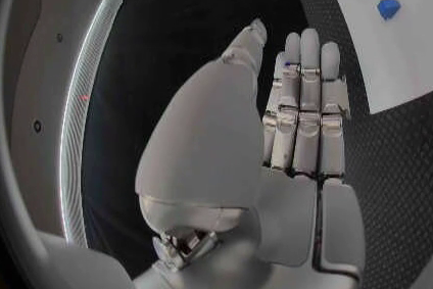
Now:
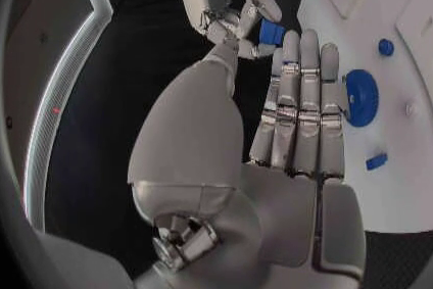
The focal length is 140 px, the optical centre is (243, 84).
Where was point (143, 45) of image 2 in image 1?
[156, 12]
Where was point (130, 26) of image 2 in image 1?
[140, 0]
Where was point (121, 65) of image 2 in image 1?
[137, 37]
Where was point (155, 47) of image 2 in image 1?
[168, 10]
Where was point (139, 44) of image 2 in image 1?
[152, 12]
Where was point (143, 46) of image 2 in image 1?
[156, 13]
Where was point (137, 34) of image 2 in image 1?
[149, 4]
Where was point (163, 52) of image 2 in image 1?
[177, 11]
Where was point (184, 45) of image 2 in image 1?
out of view
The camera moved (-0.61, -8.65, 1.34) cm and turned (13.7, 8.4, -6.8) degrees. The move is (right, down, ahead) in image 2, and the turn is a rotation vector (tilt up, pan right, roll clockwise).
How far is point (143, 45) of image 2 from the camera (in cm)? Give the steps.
Same point in image 1: (156, 12)
Lens distortion: too large to triangulate
Depth by eye: about 94.6 cm
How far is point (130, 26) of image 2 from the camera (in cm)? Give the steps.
Same point in image 1: (140, 0)
Lens distortion: too large to triangulate
Depth by eye: about 107.8 cm
